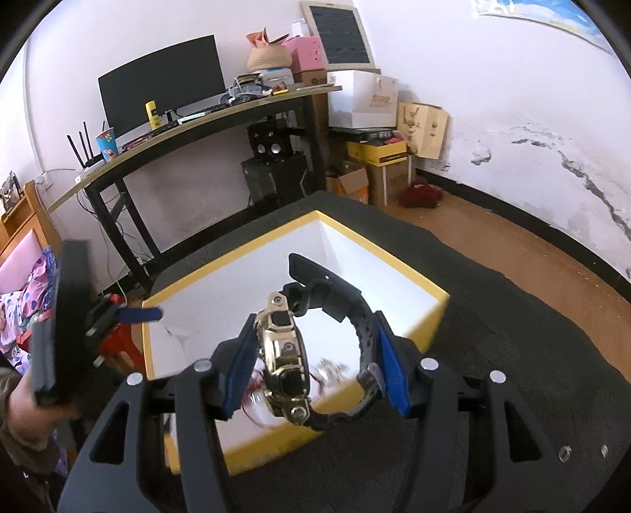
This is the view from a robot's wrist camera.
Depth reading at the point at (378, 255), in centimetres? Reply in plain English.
About 29.0 centimetres.

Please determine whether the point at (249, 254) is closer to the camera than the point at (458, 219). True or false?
True

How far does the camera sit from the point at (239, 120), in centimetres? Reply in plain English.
Around 73.0 centimetres.

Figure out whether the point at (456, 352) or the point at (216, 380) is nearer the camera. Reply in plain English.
It's the point at (216, 380).

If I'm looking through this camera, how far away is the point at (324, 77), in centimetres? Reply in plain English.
I'd say 113.2 centimetres.

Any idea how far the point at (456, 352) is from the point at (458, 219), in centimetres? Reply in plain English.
approx 119.4 centimetres

